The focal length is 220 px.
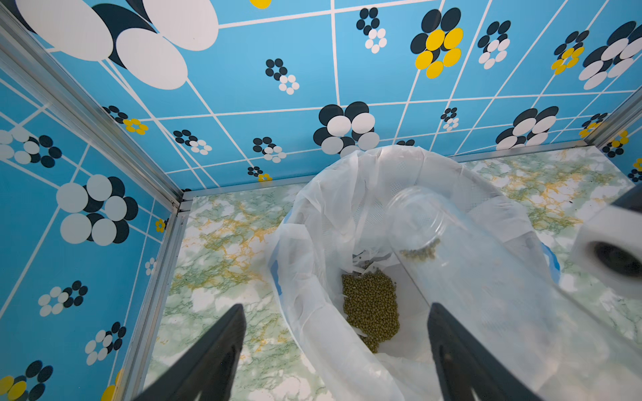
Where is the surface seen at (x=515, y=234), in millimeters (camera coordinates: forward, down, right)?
(226, 44, 185)

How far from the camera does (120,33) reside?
32.4 cm

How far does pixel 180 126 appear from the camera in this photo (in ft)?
1.481

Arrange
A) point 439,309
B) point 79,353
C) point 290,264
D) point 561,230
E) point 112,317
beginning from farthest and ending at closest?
point 561,230 > point 112,317 > point 79,353 > point 290,264 > point 439,309

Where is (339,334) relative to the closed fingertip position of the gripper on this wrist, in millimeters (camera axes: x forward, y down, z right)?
(77, 55, 6)

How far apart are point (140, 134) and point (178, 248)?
0.236m

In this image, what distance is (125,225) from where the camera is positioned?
0.455 m

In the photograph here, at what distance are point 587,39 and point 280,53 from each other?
60.9 centimetres

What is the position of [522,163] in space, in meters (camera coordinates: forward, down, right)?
(0.607, -0.062, 0.516)

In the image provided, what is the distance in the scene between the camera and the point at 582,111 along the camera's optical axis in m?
0.601

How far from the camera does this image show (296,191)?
0.574m

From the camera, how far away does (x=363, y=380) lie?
15.8 cm

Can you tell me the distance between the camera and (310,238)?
21.7cm

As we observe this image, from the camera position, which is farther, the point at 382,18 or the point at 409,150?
the point at 382,18

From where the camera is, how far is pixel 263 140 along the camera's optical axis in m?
0.509

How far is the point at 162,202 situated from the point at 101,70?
0.974 ft

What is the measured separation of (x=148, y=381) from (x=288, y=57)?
0.557m

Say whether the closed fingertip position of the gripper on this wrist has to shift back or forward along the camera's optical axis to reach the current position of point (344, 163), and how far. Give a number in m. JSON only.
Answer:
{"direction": "forward", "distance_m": 0.167}

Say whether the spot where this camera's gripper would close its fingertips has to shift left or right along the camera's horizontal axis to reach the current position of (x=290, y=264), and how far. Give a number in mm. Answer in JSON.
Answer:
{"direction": "left", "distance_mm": 38}

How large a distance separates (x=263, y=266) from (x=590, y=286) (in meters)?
0.648

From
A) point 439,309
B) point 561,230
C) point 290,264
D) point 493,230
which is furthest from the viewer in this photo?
point 561,230

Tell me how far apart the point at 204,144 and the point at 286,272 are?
41.3cm

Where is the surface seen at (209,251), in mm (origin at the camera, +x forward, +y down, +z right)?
(490, 129, -268)

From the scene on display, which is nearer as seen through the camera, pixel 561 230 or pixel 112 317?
pixel 112 317

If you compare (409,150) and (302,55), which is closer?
(409,150)

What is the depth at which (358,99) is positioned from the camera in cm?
47.0

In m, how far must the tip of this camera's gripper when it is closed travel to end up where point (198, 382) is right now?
0.049
